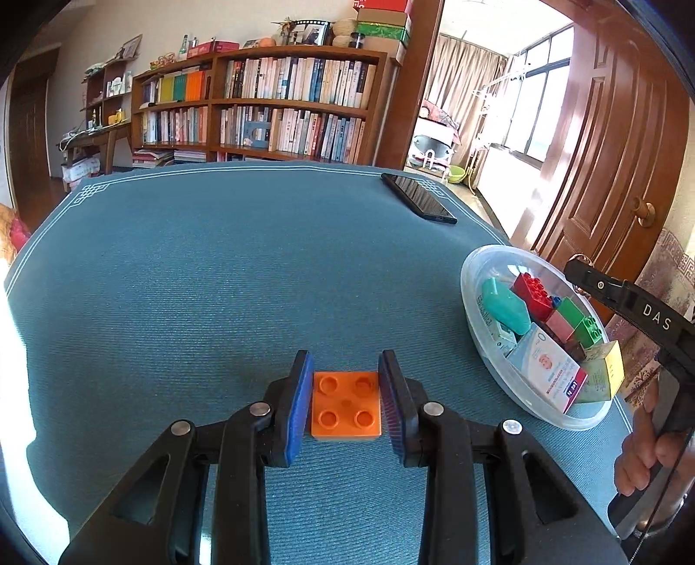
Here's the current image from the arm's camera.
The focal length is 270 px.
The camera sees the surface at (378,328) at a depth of 8 inches.
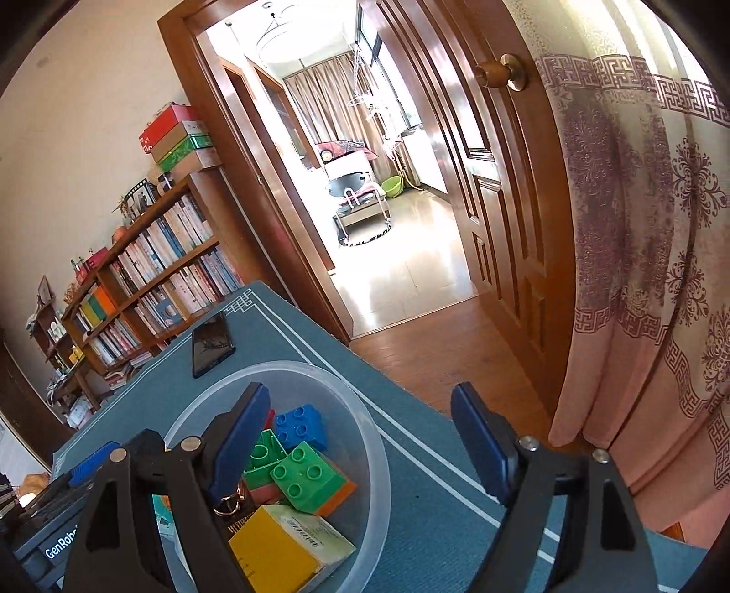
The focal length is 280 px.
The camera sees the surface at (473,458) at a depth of 3 inches.
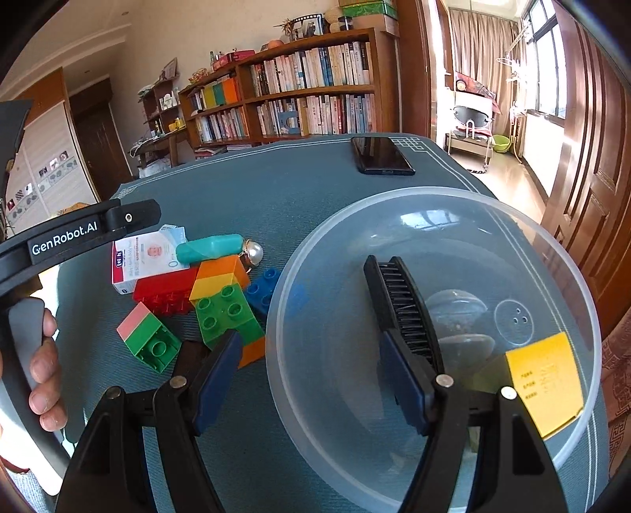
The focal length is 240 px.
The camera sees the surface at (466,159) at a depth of 95 inches.
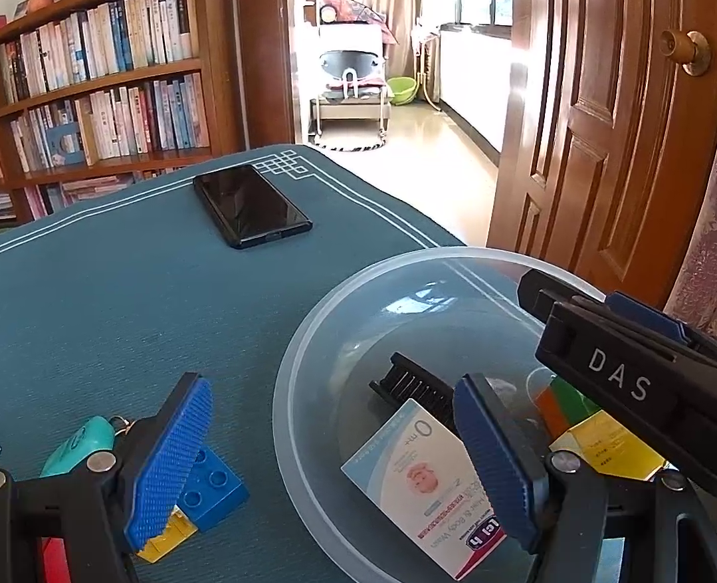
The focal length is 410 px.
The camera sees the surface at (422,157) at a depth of 110 inches.
